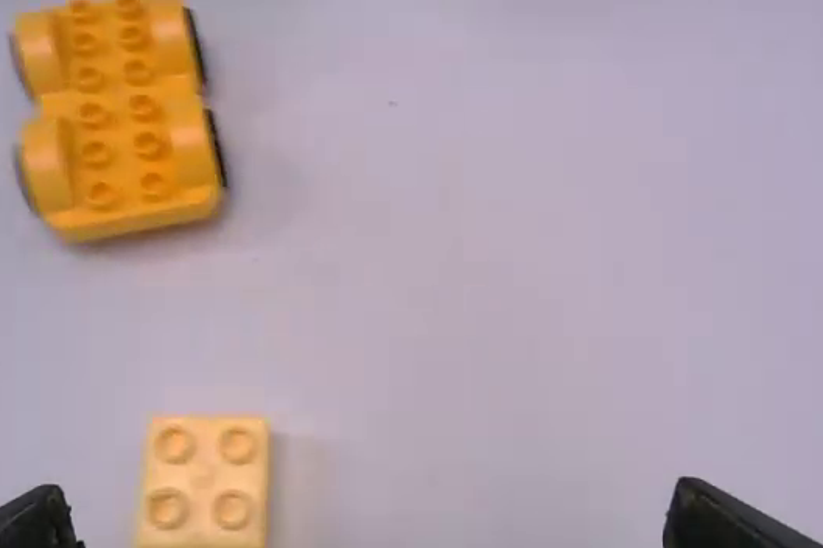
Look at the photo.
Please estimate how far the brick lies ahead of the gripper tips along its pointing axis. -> 39 millimeters
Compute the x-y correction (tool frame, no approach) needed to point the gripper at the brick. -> left by 41 millimeters / down by 42 millimeters
